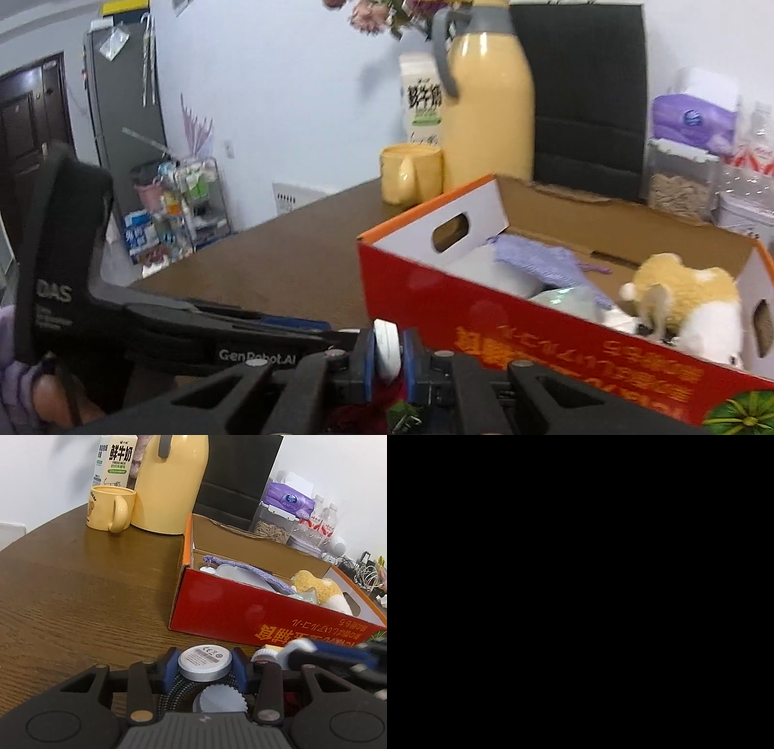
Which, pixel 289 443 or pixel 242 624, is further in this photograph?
pixel 289 443

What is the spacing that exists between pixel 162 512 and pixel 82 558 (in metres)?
0.20

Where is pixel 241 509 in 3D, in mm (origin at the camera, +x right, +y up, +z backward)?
(126, 223, -542)

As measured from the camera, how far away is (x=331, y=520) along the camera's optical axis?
2.003 ft

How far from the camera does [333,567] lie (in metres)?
0.40

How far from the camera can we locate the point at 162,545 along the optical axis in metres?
0.39

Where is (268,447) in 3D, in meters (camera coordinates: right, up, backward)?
(0.185, 0.375, -0.445)

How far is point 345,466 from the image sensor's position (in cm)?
52.9

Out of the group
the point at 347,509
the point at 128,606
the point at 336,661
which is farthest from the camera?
the point at 347,509

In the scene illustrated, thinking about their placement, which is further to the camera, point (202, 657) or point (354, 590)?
point (354, 590)

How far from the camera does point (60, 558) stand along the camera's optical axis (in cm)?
26.9

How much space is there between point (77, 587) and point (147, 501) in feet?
0.82

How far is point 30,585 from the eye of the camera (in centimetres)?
20.5

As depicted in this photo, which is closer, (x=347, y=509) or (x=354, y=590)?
(x=354, y=590)

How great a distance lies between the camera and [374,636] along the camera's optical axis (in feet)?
0.73

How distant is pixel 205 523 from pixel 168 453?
15.3 centimetres

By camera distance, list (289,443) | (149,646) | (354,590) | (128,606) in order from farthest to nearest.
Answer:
(289,443)
(354,590)
(128,606)
(149,646)

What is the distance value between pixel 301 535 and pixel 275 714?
70.3 cm

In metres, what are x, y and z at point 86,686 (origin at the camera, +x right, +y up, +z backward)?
(-0.049, -0.041, -0.082)

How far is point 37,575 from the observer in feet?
0.73

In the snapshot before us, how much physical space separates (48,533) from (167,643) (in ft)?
1.02

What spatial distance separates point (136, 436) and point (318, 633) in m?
0.55

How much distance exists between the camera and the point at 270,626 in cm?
20.5
